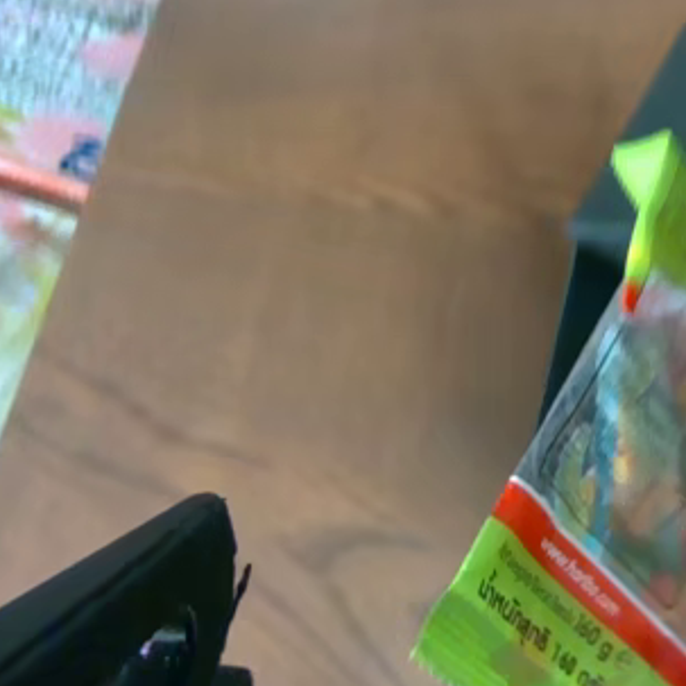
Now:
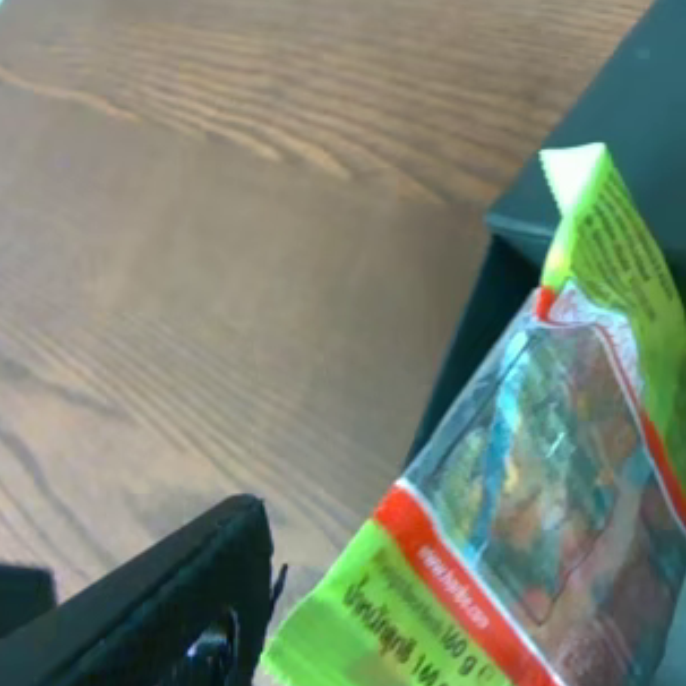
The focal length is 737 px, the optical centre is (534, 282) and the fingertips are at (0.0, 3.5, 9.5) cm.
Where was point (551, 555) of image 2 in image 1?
[674, 541]
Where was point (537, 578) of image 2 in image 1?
[663, 564]
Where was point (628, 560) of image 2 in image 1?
out of view
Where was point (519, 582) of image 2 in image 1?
[644, 569]
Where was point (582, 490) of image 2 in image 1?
out of view
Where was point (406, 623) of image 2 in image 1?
[538, 613]
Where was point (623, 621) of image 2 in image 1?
out of view
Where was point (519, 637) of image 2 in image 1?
[652, 622]
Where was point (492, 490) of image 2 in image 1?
[603, 481]
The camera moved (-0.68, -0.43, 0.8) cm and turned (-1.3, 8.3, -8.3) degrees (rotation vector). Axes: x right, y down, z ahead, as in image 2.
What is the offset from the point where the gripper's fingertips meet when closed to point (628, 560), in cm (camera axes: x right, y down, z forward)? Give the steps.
In image 1: out of view, so can't triangulate
Depth by eye ≈ 20.7 cm
Right of the camera = (x − centre x) × depth ÷ focal length = (628 − 534) × 20.7 ÷ 737 = 2.6 cm
Down from the camera = (y − centre y) × depth ÷ focal length = (560 − 282) × 20.7 ÷ 737 = 7.8 cm
From the fingertips = (right, down, depth) − fingertips = (2.6, 7.8, 20.7) − (0.0, 3.5, 9.5) = (2.6, 4.3, 11.2) cm
Would closing now pinch that exact spot? no
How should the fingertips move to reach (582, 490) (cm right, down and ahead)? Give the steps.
In image 1: out of view, so can't triangulate
Depth by eye ≈ 19.0 cm
Right of the camera = (x − centre x) × depth ÷ focal length = (582 − 534) × 19.0 ÷ 737 = 1.2 cm
Down from the camera = (y − centre y) × depth ÷ focal length = (490 − 282) × 19.0 ÷ 737 = 5.4 cm
From the fingertips = (right, down, depth) − fingertips = (1.2, 5.4, 19.0) − (0.0, 3.5, 9.5) = (1.2, 1.9, 9.5) cm
Would closing now pinch that exact spot? no
